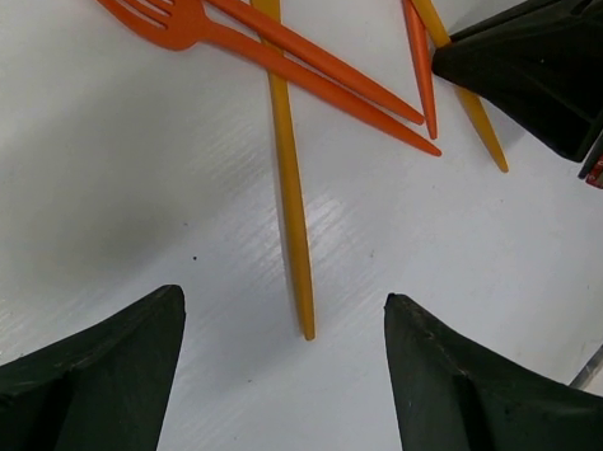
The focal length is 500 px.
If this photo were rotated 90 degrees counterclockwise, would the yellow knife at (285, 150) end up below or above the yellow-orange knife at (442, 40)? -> below
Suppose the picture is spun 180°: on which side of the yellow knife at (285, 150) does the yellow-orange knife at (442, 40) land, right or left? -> left
